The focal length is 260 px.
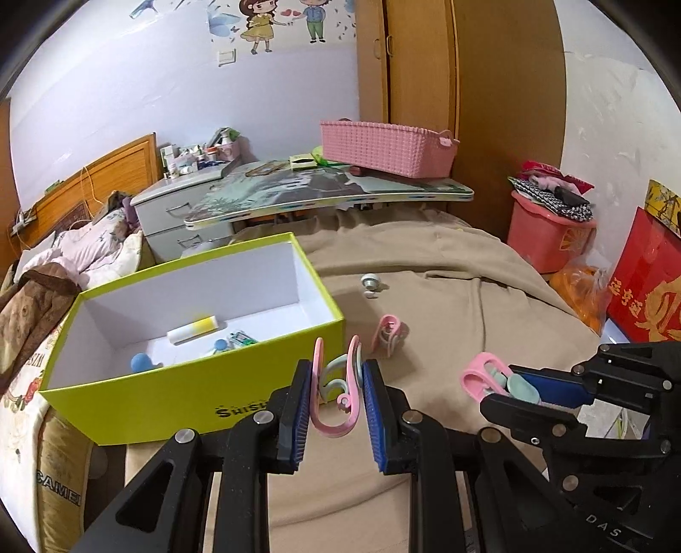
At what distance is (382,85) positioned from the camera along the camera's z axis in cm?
72.9

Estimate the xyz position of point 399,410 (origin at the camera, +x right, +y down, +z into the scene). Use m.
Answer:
(0.022, 0.040, 0.085)

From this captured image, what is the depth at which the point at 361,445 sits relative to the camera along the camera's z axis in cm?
18.6

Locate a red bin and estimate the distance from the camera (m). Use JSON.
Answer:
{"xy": [549, 236], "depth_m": 0.552}

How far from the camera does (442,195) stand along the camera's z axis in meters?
0.448

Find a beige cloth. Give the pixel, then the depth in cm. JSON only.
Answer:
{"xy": [447, 297], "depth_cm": 31.9}

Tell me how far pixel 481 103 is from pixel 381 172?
367 mm

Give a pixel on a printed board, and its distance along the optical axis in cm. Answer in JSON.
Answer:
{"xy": [332, 191], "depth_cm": 45.6}

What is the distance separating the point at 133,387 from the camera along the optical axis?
0.423ft

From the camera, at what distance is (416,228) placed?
0.451 meters

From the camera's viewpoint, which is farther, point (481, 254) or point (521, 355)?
point (481, 254)

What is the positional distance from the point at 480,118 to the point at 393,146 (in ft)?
1.140

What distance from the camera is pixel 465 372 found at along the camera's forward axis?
4.92 inches

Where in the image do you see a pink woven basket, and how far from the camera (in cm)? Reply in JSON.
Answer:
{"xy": [385, 146], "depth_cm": 44.5}

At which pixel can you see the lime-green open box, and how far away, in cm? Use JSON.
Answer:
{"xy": [178, 395], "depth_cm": 14.8}

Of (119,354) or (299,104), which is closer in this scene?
(119,354)

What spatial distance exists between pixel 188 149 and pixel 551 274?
1.564 metres

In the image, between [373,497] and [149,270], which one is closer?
[373,497]

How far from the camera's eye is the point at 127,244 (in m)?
0.791

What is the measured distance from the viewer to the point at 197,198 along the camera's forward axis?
31.52 inches

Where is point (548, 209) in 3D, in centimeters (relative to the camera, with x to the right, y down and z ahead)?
(58.9, -25.1, 52.2)

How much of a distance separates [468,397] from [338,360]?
16.5 centimetres
